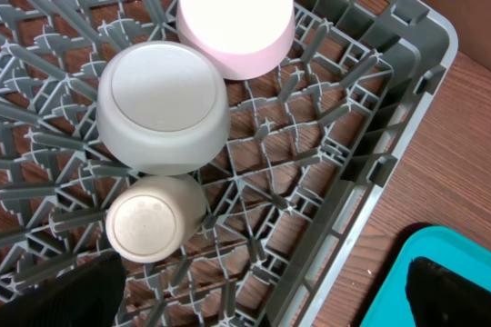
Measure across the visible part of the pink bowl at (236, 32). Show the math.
True size ≈ 10.6 cm
Edge pixels: (180, 40), (293, 40)
Size in the image = 293 - 180 = 113 px
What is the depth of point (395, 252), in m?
0.36
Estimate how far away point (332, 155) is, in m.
0.34
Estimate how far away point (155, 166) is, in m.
0.24
